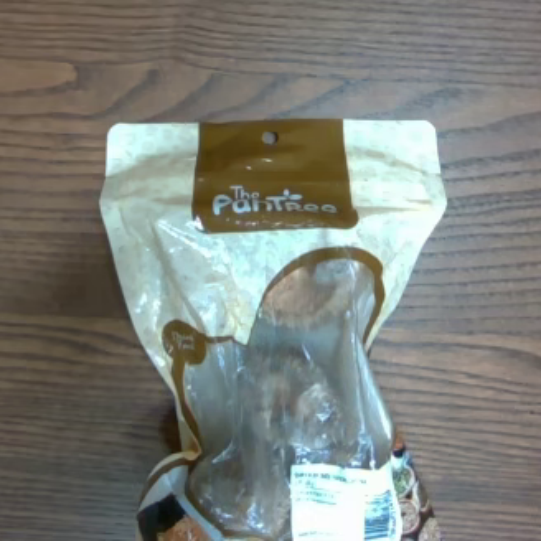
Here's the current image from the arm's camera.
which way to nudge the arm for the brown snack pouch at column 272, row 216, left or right right
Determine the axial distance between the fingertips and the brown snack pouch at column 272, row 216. 138 mm
